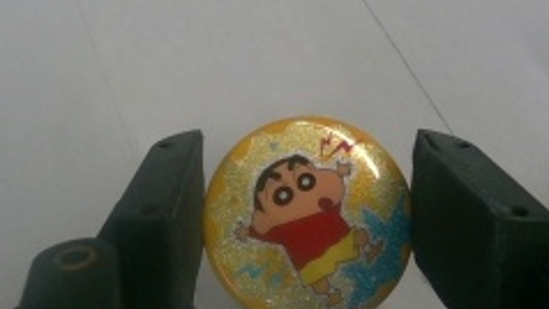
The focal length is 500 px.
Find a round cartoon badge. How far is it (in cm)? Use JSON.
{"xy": [307, 247], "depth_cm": 8.4}
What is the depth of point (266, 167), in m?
0.09
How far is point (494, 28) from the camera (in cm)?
16.9
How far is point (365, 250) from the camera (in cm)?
8.4
